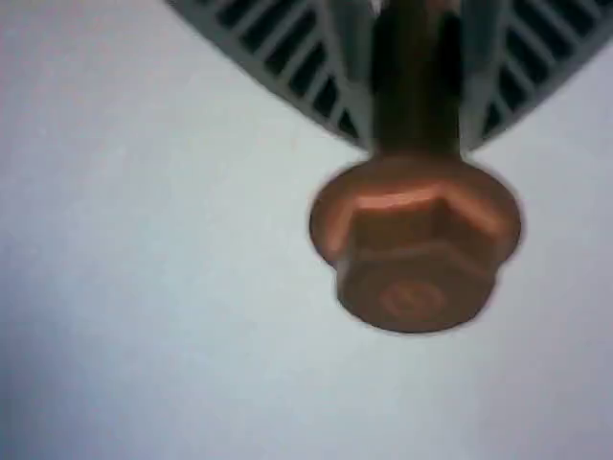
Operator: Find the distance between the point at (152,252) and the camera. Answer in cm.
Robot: I'd estimate 21.7 cm.
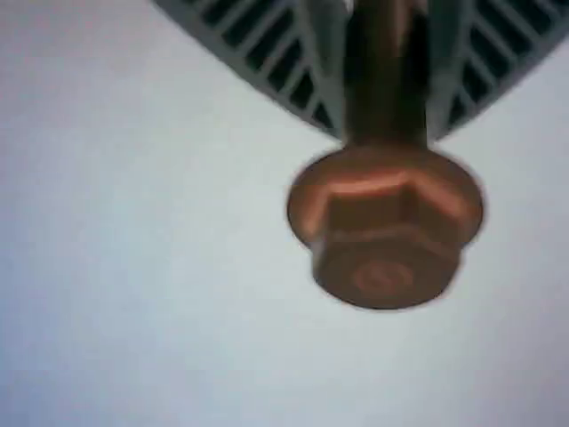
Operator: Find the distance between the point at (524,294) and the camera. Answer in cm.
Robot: I'd estimate 20.8 cm.
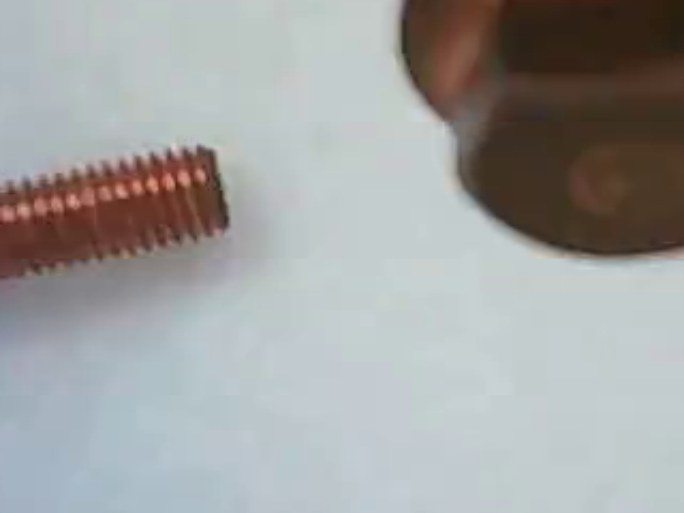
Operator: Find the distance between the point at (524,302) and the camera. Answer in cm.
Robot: I'd estimate 22.1 cm.
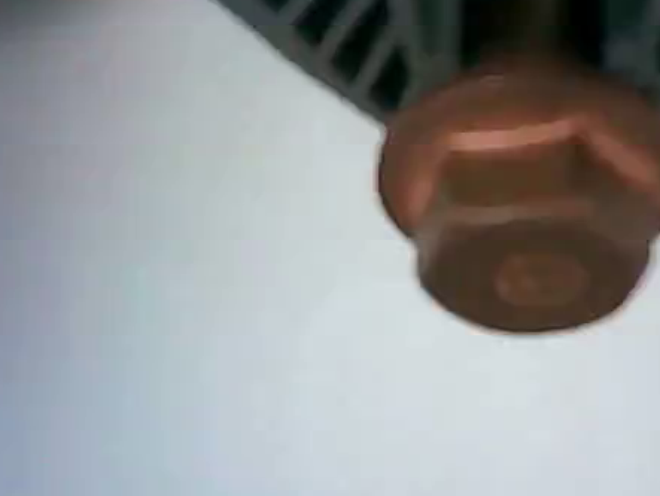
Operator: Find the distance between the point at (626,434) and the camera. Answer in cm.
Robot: I'd estimate 22.4 cm.
